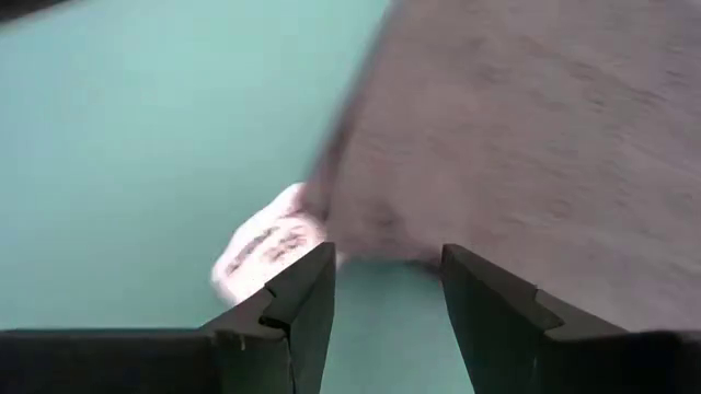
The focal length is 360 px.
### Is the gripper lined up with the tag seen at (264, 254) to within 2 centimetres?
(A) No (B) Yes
(A) No

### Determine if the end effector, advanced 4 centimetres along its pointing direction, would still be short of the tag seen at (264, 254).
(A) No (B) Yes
(A) No

